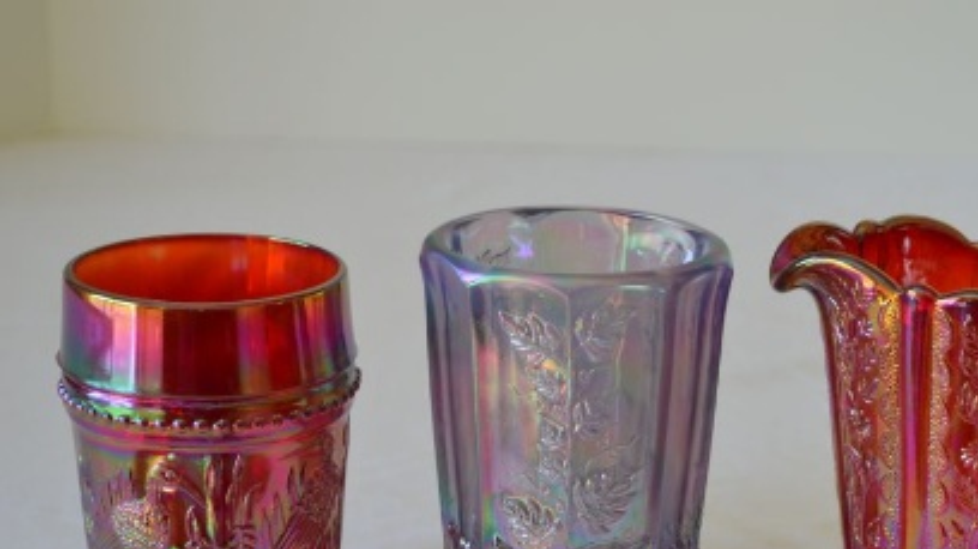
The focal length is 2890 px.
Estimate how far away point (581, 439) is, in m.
0.641
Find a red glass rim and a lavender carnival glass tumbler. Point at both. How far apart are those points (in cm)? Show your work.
Red glass rim: at (207, 317), depth ≈ 63.0 cm
Lavender carnival glass tumbler: at (571, 435), depth ≈ 64.1 cm
Offset across the image ≈ 8.3 cm
Depth offset = 64.1 - 63.0 = 1.1 cm
Total distance = sqrt(offset across the image^2 + depth offset^2) = sqrt(8.3^2 + 1.1^2) = 8.4 cm
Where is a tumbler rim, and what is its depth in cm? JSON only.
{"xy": [696, 264], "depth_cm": 63.8}
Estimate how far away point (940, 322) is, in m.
0.639
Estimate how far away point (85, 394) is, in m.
0.640
